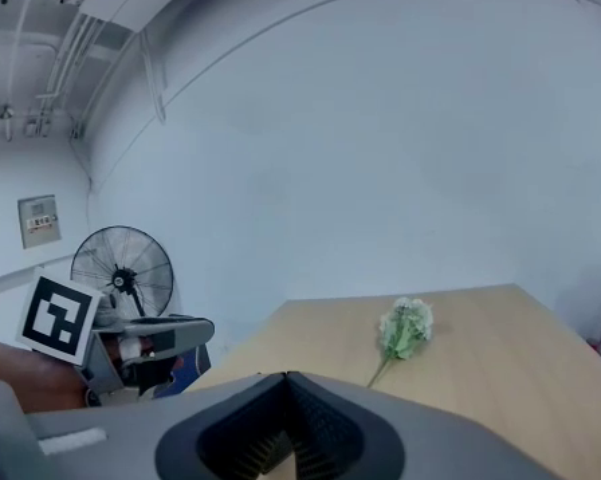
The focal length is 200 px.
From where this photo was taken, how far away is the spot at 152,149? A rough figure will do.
1.3 metres
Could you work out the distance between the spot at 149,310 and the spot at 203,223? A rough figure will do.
0.9 metres
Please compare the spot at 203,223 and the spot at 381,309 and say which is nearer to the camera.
the spot at 381,309
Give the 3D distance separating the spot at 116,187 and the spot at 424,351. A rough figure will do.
2.6 metres
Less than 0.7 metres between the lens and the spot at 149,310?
no
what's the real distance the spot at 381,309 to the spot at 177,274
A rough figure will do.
1.4 metres
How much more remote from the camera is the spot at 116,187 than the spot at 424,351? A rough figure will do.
1.2 metres
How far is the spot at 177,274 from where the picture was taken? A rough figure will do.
1.3 metres
